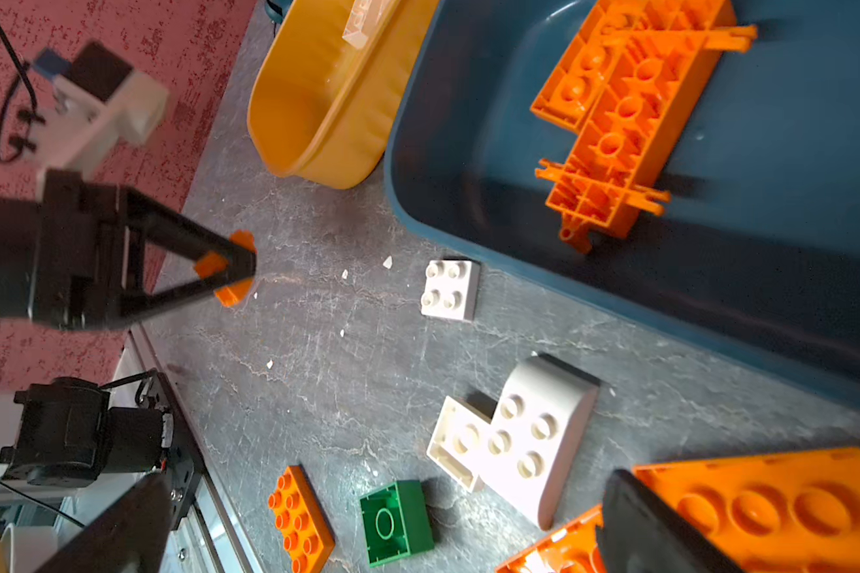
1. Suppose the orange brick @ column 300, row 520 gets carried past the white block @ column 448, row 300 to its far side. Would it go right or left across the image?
Right.
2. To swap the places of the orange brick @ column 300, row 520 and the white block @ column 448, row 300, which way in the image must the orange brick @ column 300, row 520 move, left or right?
Right.
